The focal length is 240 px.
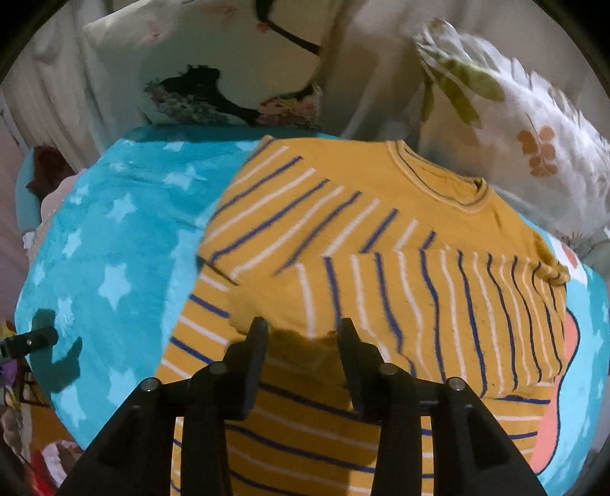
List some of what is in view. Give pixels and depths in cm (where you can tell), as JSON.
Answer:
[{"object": "sleeve", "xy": [400, 305], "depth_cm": 16.2}, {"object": "striped mustard sweater", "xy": [343, 237], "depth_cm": 18.4}, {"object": "floral pillow", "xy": [526, 126]}]

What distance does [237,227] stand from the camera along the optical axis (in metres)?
0.192

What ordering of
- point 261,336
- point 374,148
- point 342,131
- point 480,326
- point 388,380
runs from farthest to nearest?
point 342,131, point 374,148, point 480,326, point 261,336, point 388,380

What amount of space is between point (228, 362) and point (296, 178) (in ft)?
0.625

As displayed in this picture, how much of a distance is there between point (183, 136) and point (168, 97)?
8.1 centimetres

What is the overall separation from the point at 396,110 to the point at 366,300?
27.4 centimetres

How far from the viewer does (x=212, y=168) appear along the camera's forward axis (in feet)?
0.851

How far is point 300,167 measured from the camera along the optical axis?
9.10 inches

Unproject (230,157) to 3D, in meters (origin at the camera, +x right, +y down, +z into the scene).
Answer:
(-0.090, -0.133, 0.268)

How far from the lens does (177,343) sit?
163 millimetres

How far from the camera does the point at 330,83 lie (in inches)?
10.20

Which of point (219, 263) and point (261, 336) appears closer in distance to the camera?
point (261, 336)

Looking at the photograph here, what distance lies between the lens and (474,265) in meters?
0.179

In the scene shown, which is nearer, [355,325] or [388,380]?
[388,380]

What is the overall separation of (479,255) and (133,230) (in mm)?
384

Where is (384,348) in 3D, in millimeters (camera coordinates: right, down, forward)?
(59, 62, 151)

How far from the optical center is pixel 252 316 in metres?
0.163

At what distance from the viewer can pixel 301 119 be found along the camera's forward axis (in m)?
0.286
